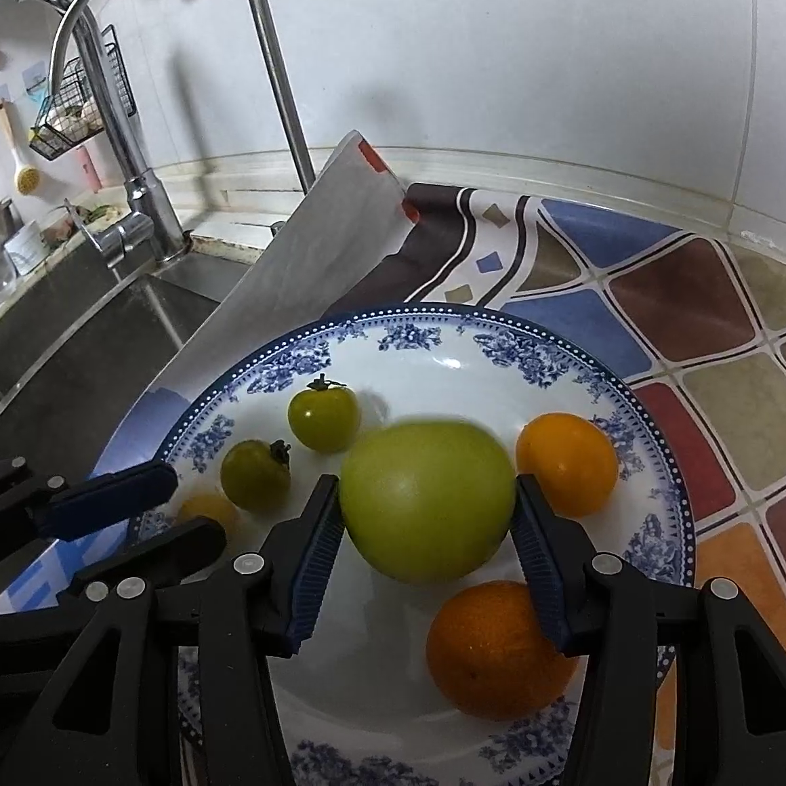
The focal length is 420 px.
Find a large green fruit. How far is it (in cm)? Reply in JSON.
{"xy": [426, 493], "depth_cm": 9.5}
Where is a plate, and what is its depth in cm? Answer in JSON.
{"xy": [362, 711], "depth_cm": 9.4}
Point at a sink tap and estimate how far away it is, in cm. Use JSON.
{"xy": [148, 197], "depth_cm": 32.9}
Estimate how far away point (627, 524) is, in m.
0.12
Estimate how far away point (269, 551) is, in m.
0.08
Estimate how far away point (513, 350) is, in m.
0.18
